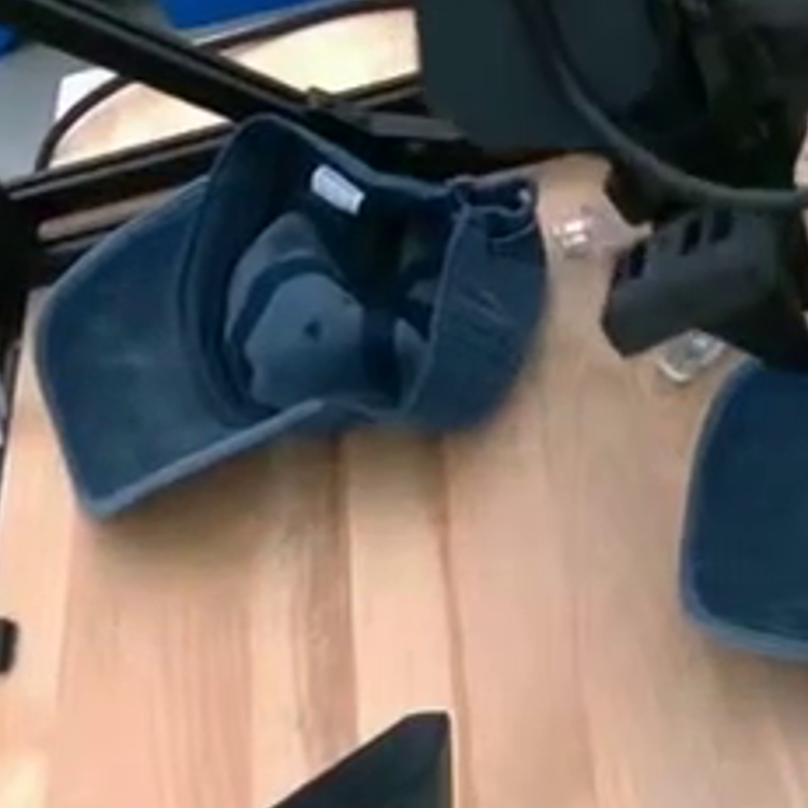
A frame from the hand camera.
The hat @ (x=316, y=302) has a depth from the camera of 20.8 in.
A string stretched from the hat @ (x=316, y=302) to the white label @ (x=334, y=187) would measure 2.9 in.
